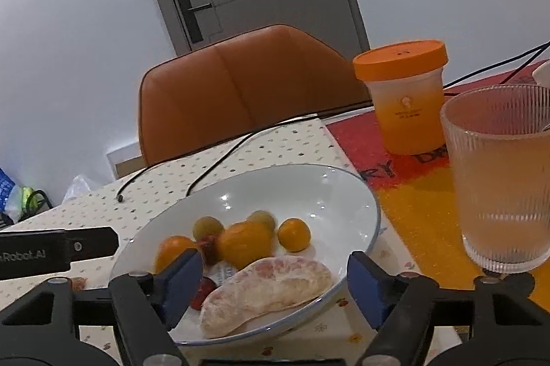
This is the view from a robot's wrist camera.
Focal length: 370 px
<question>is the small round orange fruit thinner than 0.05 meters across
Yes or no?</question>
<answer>yes</answer>
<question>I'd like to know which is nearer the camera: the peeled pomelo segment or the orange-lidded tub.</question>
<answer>peeled pomelo segment</answer>
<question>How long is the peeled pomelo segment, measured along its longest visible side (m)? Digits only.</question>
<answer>0.086</answer>
